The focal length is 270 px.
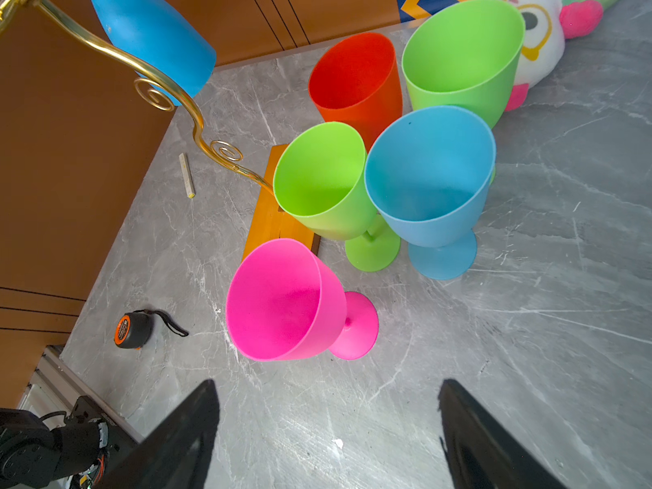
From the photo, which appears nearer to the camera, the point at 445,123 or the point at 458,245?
the point at 445,123

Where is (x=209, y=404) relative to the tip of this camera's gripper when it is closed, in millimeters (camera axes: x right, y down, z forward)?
(-37, 0, -6)

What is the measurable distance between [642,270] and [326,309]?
285mm

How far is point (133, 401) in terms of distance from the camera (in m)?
0.457

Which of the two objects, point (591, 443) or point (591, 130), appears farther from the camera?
point (591, 130)

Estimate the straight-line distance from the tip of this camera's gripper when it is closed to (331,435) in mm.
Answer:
263

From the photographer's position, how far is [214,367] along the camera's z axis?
40.8 centimetres

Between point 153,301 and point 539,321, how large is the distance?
584 millimetres

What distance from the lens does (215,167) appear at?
565mm

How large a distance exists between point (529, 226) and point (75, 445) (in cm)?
65.8

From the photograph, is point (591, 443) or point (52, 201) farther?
point (52, 201)

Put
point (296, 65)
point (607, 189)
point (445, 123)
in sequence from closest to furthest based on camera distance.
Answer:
point (445, 123), point (607, 189), point (296, 65)

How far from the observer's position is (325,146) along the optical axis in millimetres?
253

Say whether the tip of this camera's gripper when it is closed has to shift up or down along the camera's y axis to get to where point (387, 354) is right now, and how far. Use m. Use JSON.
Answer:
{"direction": "down", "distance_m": 0.068}

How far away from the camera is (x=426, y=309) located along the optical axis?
1.009 ft

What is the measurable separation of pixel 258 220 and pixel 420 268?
25.3cm

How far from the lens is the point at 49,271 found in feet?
2.000

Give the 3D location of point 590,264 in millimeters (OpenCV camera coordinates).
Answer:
(250, 17, 257)

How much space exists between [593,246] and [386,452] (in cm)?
27.7

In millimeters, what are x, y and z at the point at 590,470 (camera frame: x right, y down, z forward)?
(209, 167, 220)

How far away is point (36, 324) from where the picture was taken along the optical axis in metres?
0.607

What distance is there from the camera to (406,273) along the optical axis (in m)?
0.329

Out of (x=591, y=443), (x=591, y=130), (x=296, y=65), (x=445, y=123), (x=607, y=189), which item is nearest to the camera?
(x=445, y=123)

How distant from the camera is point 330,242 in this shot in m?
0.389

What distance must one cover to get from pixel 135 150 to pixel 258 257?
0.694m

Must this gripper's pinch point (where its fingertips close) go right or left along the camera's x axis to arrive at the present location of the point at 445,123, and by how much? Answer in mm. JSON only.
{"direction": "right", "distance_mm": 87}

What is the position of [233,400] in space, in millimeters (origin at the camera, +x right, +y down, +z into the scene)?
(-125, 198, 378)
